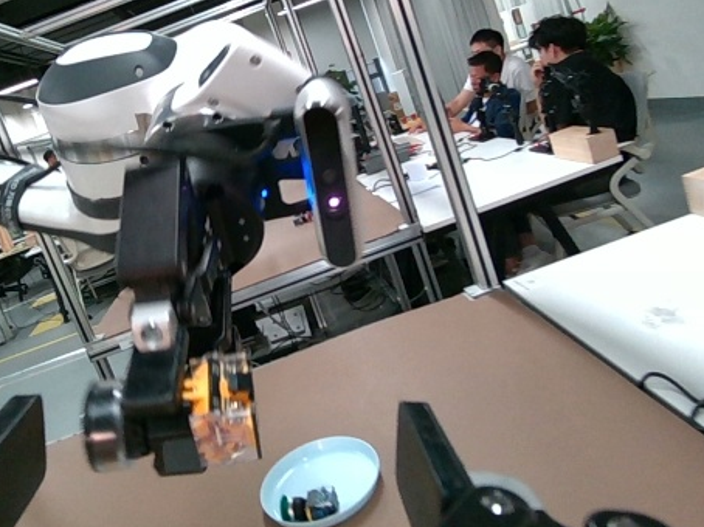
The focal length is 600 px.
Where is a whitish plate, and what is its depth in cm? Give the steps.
Location: (343, 464)
Endpoints: (270, 517), (372, 449)
Span in the image = √((372 − 270)² + (517 − 449)²) = 123 px
Real span ≈ 18.2 cm
Depth = focal length × real span / span in the image = 600 × 18.2 / 123 = 88.8 cm
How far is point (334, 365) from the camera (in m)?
1.26
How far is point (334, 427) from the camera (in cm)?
103.3
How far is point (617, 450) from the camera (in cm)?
76.1
